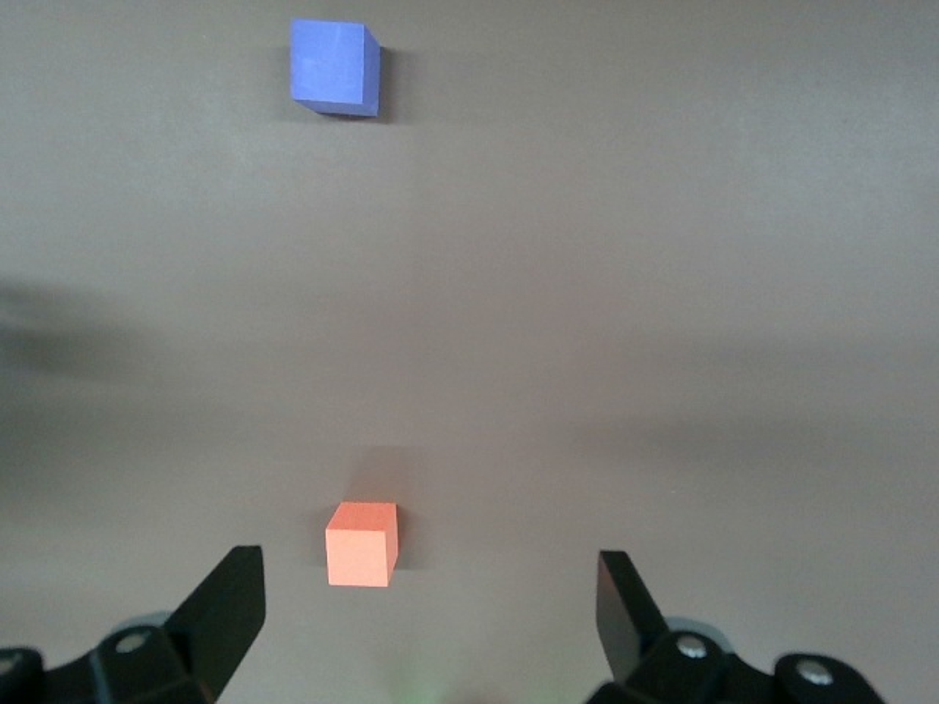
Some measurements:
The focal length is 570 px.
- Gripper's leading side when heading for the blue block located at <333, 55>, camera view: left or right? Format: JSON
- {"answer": "left"}
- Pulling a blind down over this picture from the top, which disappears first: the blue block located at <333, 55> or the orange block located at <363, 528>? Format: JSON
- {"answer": "the blue block"}
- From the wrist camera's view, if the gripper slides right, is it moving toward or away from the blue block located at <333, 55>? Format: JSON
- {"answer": "away from"}
